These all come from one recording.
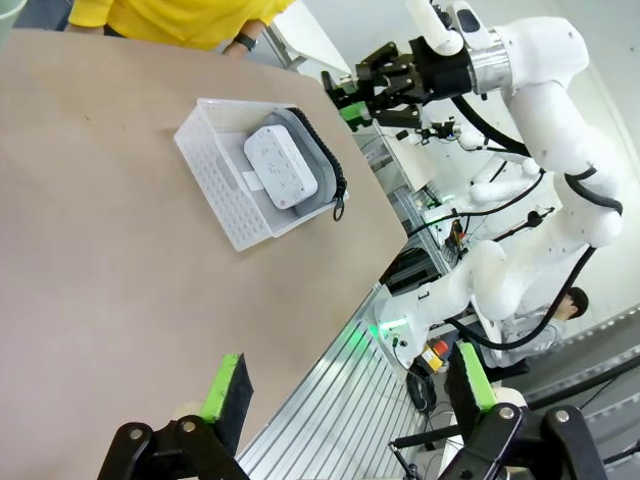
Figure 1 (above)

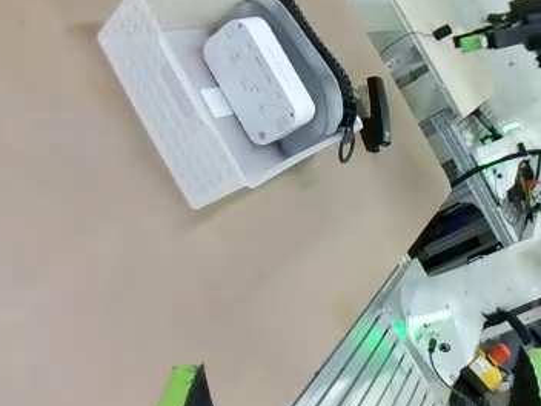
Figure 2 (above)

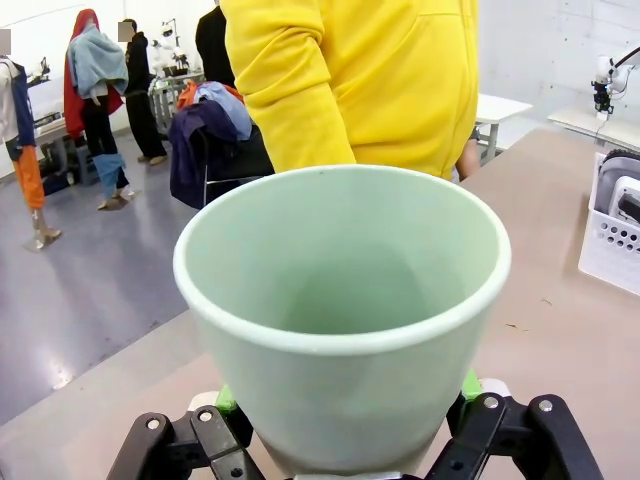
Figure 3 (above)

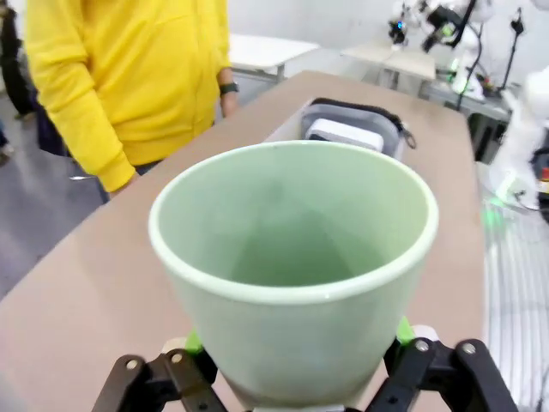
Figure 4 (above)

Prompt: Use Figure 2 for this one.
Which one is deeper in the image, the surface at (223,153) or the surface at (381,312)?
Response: the surface at (381,312)

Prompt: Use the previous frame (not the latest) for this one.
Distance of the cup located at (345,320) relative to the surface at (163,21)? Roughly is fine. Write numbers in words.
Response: four hundred seventy-eight centimetres

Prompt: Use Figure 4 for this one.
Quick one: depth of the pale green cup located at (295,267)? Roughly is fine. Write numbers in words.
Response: fourteen centimetres

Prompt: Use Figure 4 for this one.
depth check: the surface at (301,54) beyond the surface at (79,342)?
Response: yep

